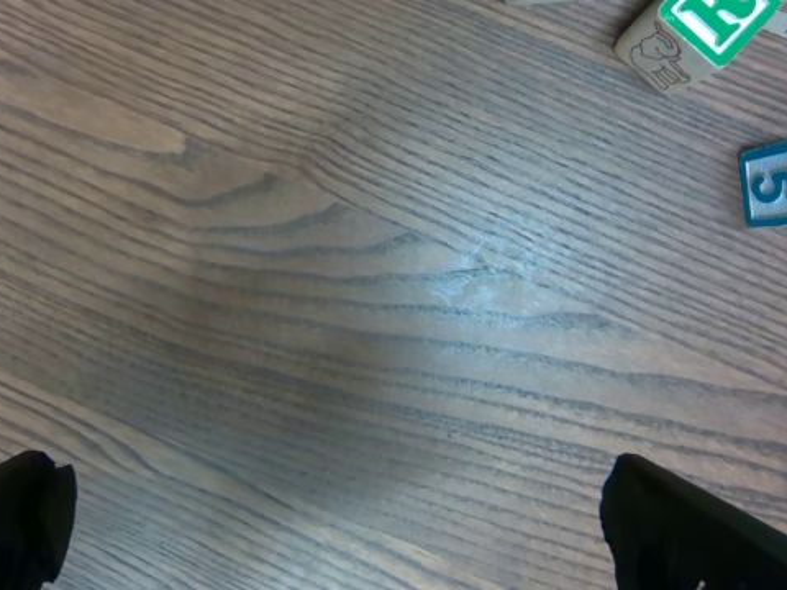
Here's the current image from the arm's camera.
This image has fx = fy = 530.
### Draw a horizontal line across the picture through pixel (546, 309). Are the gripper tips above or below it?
below

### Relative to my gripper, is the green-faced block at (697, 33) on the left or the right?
right

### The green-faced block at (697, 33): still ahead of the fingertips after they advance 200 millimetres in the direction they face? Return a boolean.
false

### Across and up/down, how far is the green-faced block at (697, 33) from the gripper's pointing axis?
128 millimetres right / 74 millimetres up

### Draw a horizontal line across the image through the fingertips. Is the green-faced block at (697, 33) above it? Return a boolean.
true

